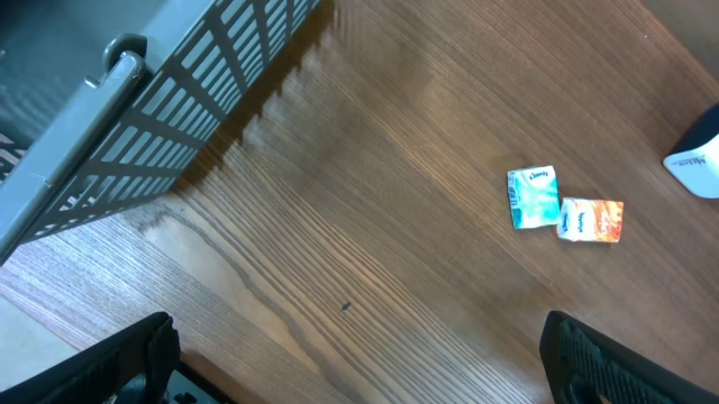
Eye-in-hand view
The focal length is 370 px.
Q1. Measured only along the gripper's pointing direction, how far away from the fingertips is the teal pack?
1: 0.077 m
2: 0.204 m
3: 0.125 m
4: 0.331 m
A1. 4: 0.331 m

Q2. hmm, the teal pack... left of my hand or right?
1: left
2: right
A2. 2: right

